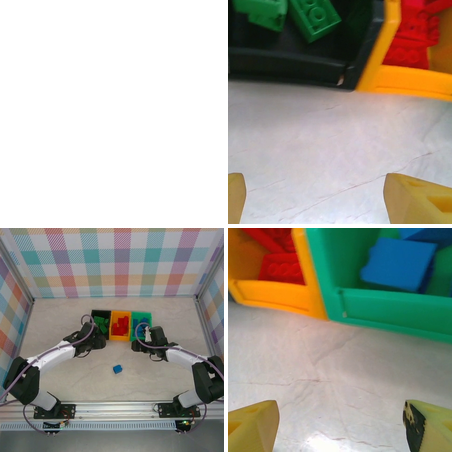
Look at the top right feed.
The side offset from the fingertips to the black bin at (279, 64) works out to 2.6 centimeters to the left.
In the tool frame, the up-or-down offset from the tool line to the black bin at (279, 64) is 3.3 centimeters up.
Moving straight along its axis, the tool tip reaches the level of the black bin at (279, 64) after 8.7 centimeters.
